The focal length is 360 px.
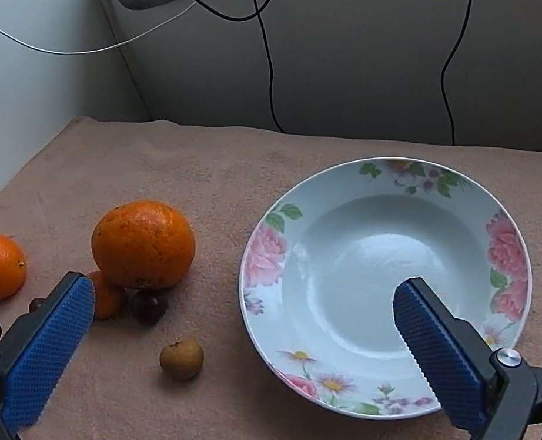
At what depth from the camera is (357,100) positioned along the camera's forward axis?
0.438m

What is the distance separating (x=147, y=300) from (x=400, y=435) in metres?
0.182

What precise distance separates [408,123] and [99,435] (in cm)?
46.4

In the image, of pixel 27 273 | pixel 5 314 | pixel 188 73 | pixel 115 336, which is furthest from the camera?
pixel 188 73

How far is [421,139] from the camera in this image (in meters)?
0.446

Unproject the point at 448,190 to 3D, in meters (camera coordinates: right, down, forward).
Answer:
(0.126, -0.018, 0.235)

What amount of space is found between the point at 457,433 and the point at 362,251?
0.456 feet

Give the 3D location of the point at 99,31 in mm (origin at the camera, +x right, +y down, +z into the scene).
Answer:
(-272, -295, 471)

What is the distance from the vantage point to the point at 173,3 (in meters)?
0.422

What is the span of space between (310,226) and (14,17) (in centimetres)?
44.9

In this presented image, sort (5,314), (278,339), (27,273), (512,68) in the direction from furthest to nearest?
(512,68), (27,273), (5,314), (278,339)

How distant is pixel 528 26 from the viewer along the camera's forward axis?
0.928 ft

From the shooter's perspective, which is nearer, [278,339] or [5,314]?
[278,339]

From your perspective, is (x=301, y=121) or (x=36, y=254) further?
(x=301, y=121)

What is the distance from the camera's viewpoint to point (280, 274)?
0.229 m

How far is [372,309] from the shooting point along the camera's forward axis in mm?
217

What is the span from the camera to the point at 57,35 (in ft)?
1.318

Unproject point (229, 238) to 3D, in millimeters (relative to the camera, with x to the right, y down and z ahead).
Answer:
(-32, 15, 280)

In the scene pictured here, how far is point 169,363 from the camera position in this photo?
0.201 m

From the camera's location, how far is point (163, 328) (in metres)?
0.239

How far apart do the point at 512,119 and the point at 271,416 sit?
16.76 inches

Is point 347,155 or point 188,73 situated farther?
point 188,73

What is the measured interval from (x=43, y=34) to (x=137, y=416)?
0.481m
